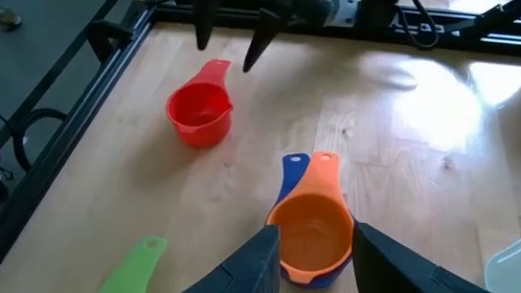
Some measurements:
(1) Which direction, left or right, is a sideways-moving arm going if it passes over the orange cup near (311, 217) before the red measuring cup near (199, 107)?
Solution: left
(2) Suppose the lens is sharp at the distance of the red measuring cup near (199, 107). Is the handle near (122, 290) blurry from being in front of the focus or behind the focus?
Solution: in front of the focus
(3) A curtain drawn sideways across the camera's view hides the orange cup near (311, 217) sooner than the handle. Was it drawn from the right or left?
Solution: right
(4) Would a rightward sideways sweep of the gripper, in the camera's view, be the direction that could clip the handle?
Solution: no
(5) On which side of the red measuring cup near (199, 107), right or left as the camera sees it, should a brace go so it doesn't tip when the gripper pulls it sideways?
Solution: right
